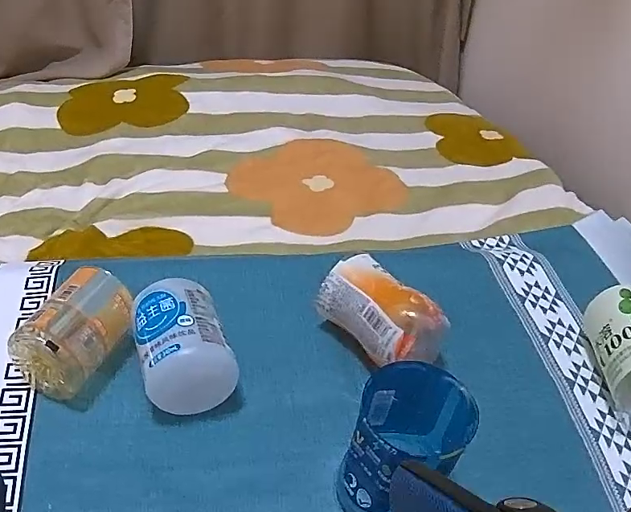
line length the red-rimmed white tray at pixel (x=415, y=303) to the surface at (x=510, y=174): red-rimmed white tray not found
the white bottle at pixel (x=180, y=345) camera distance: 13.9 inches
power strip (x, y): not in the image
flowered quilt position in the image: (x=129, y=160)
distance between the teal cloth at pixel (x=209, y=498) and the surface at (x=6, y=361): 7.5 inches
